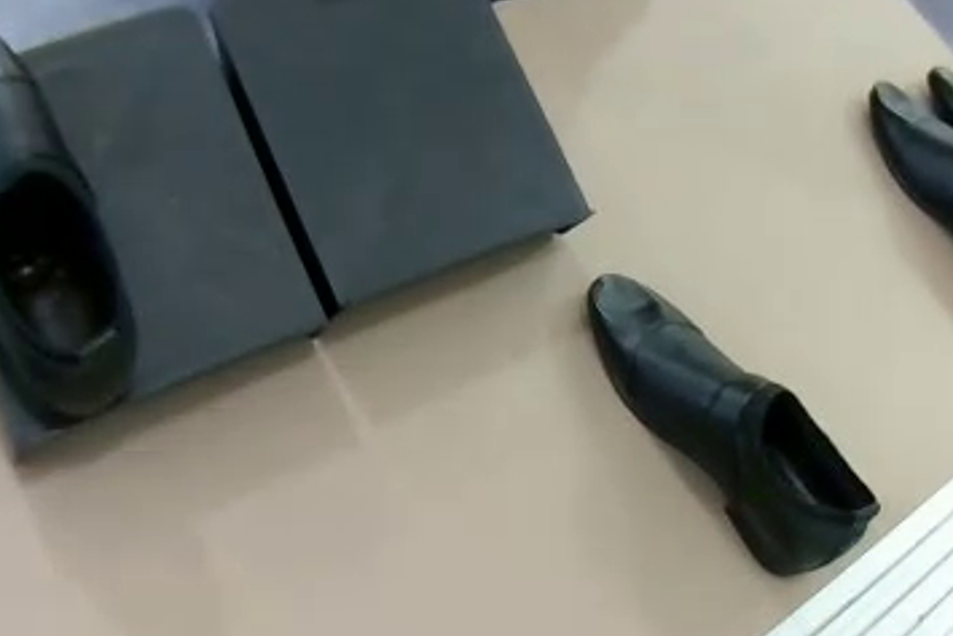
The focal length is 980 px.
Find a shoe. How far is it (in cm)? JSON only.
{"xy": [798, 503], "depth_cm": 64.3}
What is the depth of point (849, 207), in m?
0.910
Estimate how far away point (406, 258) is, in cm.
64.2
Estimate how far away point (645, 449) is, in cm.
72.3
